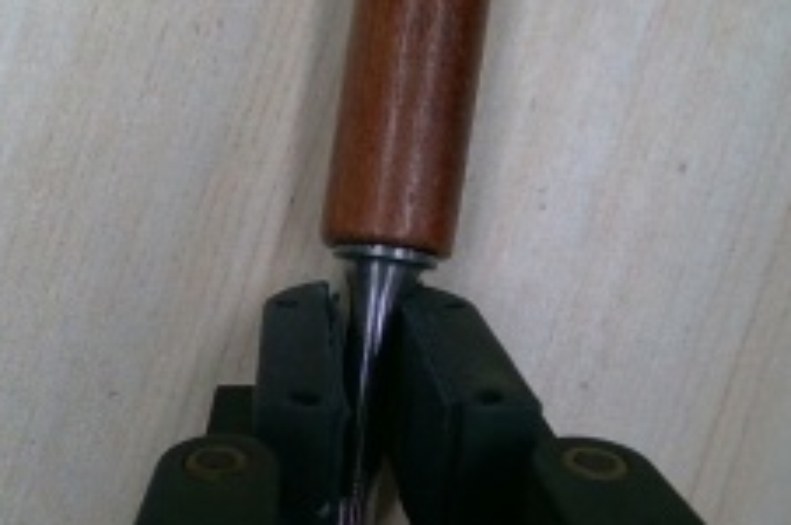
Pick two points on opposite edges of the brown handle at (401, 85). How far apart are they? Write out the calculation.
Actual span ≈ 1.6 cm
Edge pixels: (343, 77), (475, 96)
Span in pixels = √((475 − 343)² + (96 − 77)²) = 133 px
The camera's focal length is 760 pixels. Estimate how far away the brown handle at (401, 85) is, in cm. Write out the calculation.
Distance = focal length × actual span ÷ span in pixels = 760 × 1.6 ÷ 133 = 9.1 cm
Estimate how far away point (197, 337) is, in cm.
11.0
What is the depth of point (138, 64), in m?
0.109
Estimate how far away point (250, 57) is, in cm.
11.0
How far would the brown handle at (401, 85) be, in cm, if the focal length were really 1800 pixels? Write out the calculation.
Distance = focal length × actual span ÷ span in pixels = 1800 × 1.6 ÷ 133 = 21.7 cm
